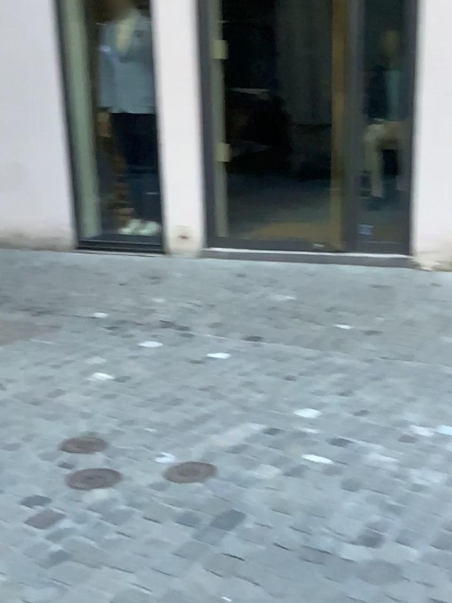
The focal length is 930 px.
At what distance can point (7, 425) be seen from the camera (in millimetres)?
3562

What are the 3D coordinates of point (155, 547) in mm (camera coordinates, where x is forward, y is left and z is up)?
(2597, 199, -699)

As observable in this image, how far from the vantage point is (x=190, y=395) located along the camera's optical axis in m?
3.83

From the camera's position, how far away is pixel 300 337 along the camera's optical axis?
4651 millimetres

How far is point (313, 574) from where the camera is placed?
244 cm

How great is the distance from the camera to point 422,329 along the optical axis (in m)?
4.77

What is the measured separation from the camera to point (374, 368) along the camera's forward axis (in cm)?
413

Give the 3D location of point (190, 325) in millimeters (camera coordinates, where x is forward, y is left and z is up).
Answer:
(4954, 187, -126)

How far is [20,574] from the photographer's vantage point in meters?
2.48

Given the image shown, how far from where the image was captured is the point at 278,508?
281cm

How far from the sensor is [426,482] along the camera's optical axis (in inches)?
117
